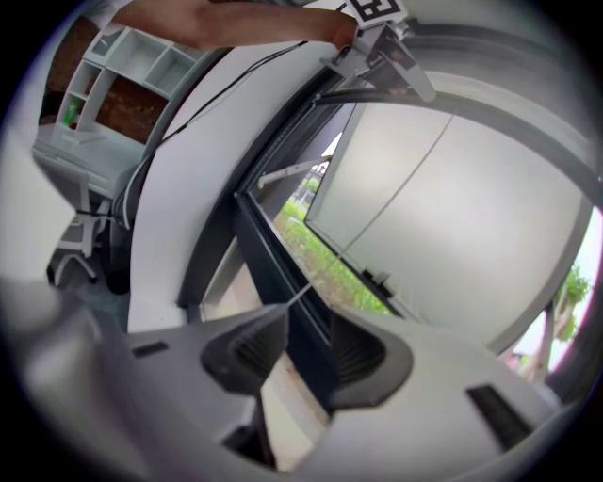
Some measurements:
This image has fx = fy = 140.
Out of the spot at pixel (312, 251) and the spot at pixel (203, 315), closest to the camera is the spot at pixel (203, 315).
The camera sees the spot at pixel (408, 262) at a depth of 0.35 m.
Out of the spot at pixel (384, 115) and the spot at pixel (304, 286), the one further from the camera is the spot at pixel (384, 115).
Relative to the camera, the spot at pixel (329, 175) sits at a depth of 0.55 m.
In this image, the depth of the spot at pixel (209, 306) is roughly 0.67 m.
From the spot at pixel (329, 175) to the spot at pixel (203, 315) it is 0.93 m.
